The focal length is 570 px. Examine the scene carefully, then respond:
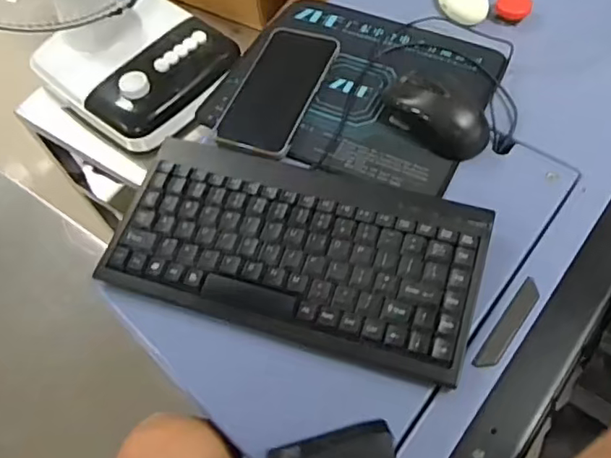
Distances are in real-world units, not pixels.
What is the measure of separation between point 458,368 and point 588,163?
237mm

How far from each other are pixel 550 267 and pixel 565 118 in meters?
0.17

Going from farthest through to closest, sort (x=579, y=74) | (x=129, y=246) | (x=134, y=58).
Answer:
(x=134, y=58), (x=579, y=74), (x=129, y=246)

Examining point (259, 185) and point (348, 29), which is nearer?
point (259, 185)

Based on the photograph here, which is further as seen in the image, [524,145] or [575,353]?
[524,145]

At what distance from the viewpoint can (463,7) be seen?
0.65 metres

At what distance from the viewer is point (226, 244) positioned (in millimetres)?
462

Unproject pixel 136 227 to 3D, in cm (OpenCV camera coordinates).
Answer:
(-14.2, -0.1, 47.6)

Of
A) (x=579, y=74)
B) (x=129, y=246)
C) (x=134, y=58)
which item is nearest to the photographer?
(x=129, y=246)

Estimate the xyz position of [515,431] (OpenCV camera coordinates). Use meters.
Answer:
(0.145, 0.141, 0.395)

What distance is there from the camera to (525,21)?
0.64 m

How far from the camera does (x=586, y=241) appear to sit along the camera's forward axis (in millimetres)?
465

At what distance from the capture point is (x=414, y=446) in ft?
1.28

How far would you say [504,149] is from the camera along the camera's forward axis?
520 millimetres

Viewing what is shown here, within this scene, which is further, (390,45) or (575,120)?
(390,45)

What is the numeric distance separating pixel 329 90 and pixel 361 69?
0.04m

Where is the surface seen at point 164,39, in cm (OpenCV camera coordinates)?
(-23.9, -32.1, 96.4)

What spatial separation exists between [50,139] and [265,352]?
839 mm

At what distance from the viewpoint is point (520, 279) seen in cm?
45.2

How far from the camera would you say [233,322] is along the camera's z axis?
436 millimetres

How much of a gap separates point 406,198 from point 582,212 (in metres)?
0.15

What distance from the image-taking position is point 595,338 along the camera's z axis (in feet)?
1.40

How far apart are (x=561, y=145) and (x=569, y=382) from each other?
0.732 ft
